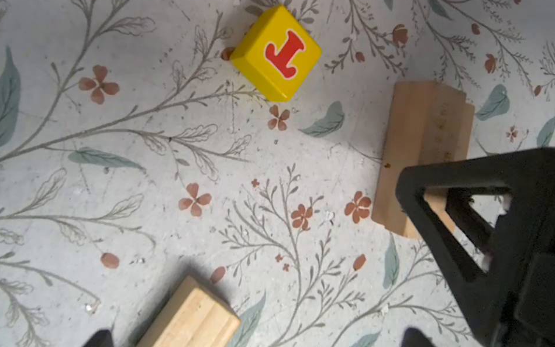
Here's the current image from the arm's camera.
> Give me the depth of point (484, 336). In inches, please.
5.9 in
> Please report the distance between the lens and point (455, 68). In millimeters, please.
246 mm
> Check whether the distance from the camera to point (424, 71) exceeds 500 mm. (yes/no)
no
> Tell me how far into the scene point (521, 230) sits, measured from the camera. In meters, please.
0.142 m
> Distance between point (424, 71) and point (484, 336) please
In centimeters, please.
14.0 cm
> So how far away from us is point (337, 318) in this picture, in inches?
9.1 in
